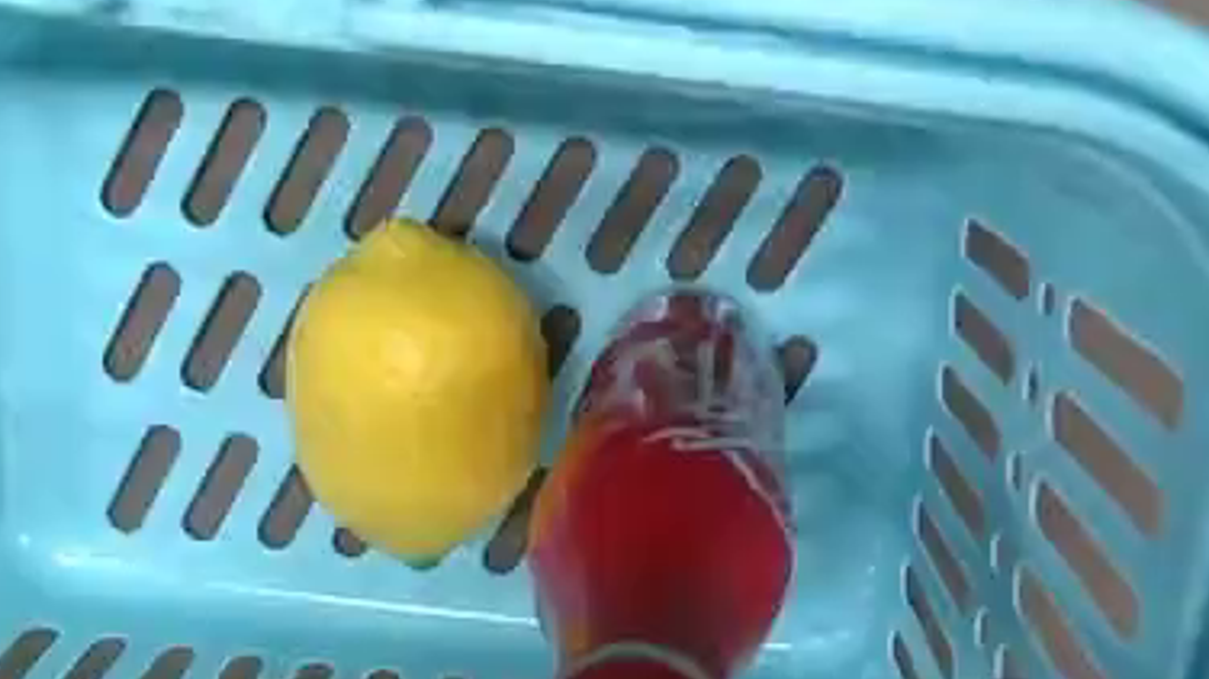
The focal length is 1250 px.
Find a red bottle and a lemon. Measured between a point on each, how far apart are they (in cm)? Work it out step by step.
Red bottle: at (660, 567), depth ≈ 21.0 cm
Lemon: at (422, 387), depth ≈ 28.8 cm
Gap in the image plane ≈ 6.5 cm
Depth gap = 28.8 − 21.0 = 7.8 cm
Distance = √(gap in the image plane² + depth gap²) = √(6.5² + 7.8²) = 10.2 cm
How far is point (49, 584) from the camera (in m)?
0.355
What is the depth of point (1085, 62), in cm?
14.9
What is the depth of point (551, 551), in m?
0.228
